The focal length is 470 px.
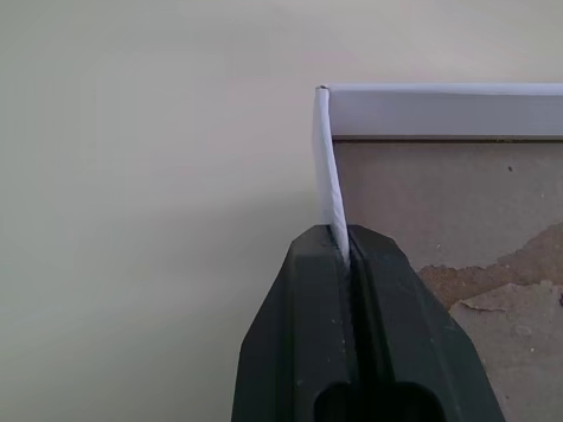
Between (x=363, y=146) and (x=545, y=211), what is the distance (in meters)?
0.046

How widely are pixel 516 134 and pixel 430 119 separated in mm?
23

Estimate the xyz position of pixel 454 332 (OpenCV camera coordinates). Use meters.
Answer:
(0.023, 0.016, 0.062)

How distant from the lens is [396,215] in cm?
10.5

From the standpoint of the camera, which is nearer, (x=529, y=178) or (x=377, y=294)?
(x=377, y=294)

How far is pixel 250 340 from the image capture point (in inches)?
2.60

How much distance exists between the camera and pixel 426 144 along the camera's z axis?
11.2 cm

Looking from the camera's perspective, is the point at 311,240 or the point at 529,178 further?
the point at 529,178

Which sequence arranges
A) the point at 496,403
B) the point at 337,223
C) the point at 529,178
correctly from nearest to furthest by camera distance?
the point at 496,403 → the point at 337,223 → the point at 529,178

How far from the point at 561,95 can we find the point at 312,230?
0.066 metres

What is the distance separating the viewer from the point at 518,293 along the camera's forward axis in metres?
0.101

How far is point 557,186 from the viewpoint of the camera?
111mm

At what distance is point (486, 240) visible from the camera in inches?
4.11

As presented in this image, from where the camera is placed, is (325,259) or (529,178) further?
(529,178)

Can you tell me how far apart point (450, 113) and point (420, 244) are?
1.22 inches

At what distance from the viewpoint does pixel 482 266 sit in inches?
4.02

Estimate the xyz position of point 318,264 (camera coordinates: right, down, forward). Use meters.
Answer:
(0.006, 0.008, 0.074)

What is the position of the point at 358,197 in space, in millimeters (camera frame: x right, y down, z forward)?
(17, -3, 105)

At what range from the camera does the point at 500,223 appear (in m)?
0.106

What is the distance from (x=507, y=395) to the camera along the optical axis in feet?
0.305

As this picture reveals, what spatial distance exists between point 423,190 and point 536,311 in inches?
1.40

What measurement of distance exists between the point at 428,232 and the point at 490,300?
0.064ft

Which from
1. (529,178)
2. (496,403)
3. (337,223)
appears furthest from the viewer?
(529,178)
